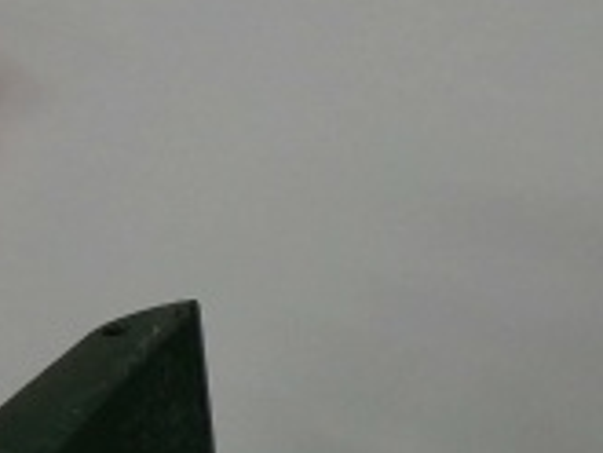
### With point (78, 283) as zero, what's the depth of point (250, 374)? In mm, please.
about -25mm

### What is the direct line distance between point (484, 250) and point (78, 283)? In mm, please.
about 78mm

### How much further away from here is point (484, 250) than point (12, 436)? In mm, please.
about 79mm

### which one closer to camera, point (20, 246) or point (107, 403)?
point (107, 403)

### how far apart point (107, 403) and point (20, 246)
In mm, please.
about 109mm

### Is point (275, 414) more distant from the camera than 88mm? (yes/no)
yes

